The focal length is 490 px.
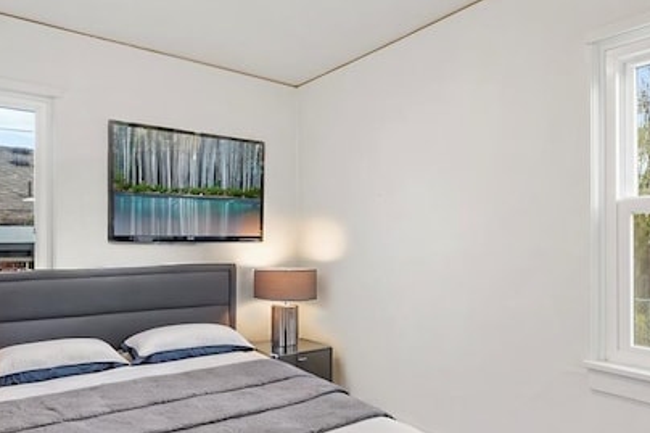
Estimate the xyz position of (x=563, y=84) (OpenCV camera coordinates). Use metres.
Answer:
(1.18, -0.65, 2.38)

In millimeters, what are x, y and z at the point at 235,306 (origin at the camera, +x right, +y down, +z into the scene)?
(-687, 704, 3779)

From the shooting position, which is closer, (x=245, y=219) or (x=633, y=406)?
(x=633, y=406)

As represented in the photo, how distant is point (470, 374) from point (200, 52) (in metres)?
2.89

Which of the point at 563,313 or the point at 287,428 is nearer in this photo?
the point at 287,428

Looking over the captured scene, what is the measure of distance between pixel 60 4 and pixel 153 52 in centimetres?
75

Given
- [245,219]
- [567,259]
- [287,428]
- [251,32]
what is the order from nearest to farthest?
1. [287,428]
2. [567,259]
3. [251,32]
4. [245,219]

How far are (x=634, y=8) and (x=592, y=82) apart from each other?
0.33m

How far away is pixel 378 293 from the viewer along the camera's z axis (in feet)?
11.4

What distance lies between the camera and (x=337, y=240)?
12.7 feet

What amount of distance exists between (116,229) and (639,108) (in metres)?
3.20

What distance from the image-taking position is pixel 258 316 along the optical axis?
402cm

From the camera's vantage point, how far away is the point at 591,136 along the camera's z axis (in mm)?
2262

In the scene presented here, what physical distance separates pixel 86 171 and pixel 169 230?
68cm

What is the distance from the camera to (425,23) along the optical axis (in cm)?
312

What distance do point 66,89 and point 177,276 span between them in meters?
1.42

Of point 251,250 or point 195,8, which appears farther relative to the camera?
point 251,250

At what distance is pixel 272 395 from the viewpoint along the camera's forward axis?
2293mm

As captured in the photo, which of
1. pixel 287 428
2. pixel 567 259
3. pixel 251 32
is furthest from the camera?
pixel 251 32

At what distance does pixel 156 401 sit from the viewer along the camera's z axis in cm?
222

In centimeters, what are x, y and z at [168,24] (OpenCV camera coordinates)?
(-99, -121, 320)

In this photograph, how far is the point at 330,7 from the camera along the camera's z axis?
2926 millimetres

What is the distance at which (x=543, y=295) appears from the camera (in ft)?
7.97
